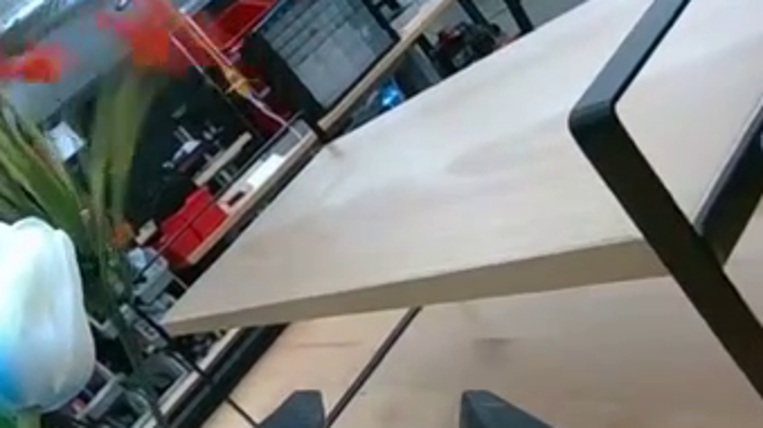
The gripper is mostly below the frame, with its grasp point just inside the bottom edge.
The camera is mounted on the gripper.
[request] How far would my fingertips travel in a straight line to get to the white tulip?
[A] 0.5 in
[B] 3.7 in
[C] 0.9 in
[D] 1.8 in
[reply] B
